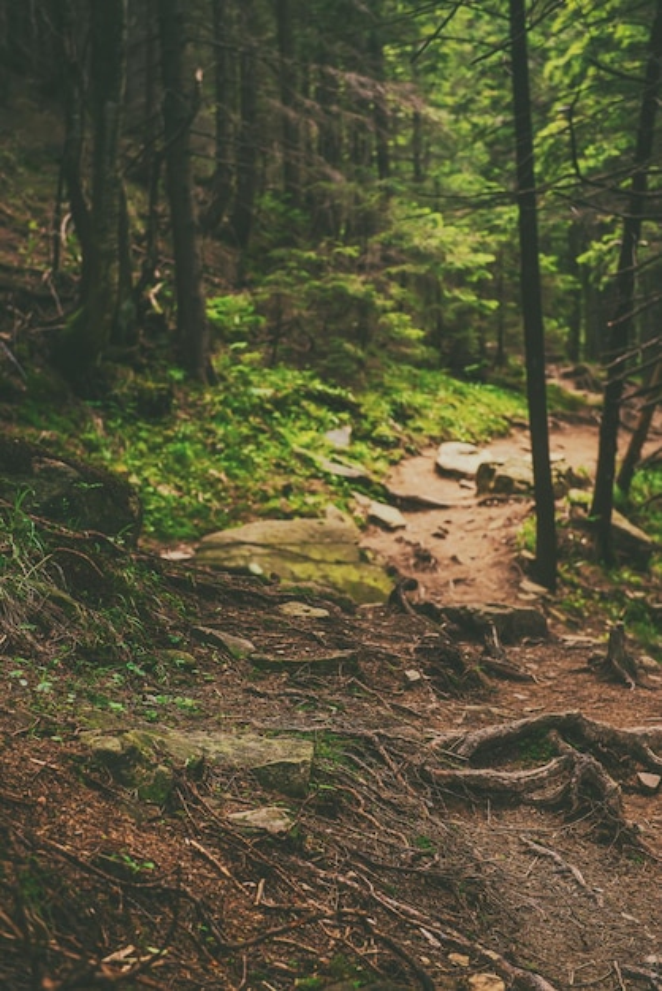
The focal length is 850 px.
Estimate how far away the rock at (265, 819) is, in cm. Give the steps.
Edge pixels: (228, 814), (293, 826)
True size ≈ 26.9 cm
Size in pixels = √((293 - 228)² + (826 - 814)²) = 66 px
Distance = focal length × true size / size in pixels = 850 × 26.9 / 66 = 346.4 cm
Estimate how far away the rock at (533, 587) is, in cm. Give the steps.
Edge pixels: (519, 581), (549, 598)
True size ≈ 42.6 cm
Size in pixels = √((549 - 519)² + (598 - 581)²) = 34 px
Distance = focal length × true size / size in pixels = 850 × 42.6 / 34 = 1065.0 cm
